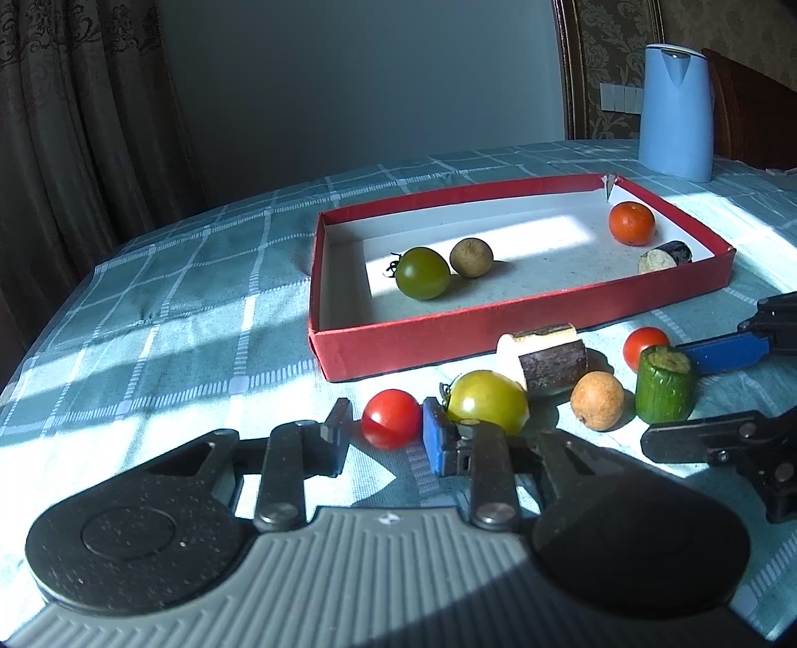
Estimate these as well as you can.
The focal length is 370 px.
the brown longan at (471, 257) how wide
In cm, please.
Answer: About 3.0 cm
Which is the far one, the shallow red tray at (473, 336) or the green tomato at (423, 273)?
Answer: The green tomato
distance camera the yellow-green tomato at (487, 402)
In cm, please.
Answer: About 13.9 cm
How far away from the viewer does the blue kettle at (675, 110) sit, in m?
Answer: About 0.396 m
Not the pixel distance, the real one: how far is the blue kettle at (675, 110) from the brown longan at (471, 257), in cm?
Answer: About 52.5 cm
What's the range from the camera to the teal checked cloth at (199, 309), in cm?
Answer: About 28.9 cm
